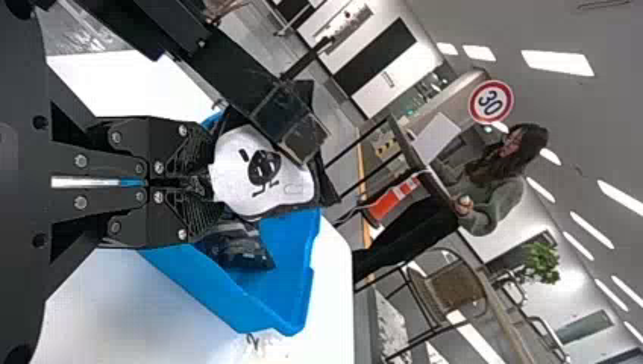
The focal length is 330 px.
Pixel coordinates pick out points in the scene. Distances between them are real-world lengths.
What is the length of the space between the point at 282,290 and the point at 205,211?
296 mm

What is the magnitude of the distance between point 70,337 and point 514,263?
22.936 ft

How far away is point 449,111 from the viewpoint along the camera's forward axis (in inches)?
208.63

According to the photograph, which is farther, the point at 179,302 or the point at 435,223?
the point at 435,223

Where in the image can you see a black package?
(322, 194)

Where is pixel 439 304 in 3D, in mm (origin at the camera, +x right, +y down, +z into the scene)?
(833, 911, 2416)

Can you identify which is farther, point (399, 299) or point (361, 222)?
point (361, 222)

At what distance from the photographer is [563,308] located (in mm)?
5660

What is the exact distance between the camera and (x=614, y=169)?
12.479ft

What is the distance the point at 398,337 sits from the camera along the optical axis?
97.61 inches

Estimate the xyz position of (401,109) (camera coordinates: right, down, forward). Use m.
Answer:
(1.401, -1.322, 6.145)

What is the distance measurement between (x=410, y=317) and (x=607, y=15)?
2903mm

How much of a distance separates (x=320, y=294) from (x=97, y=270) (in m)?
0.353

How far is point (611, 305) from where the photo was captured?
547.2cm

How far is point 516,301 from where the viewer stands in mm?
5907

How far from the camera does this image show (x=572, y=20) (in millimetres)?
2889

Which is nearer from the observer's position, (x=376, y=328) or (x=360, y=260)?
(x=360, y=260)

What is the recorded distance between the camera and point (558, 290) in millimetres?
5726
